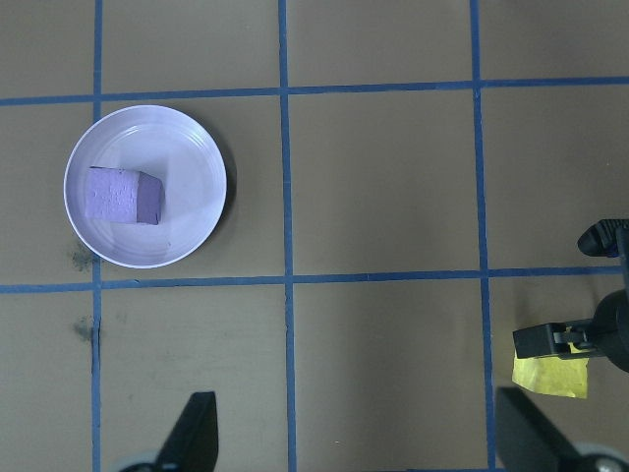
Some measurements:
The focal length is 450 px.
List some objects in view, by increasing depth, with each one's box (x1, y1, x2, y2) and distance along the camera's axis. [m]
- yellow sticky note: [512, 356, 589, 398], 0.485 m
- purple block: [86, 167, 162, 225], 0.508 m
- white plate: [64, 105, 226, 268], 0.573 m

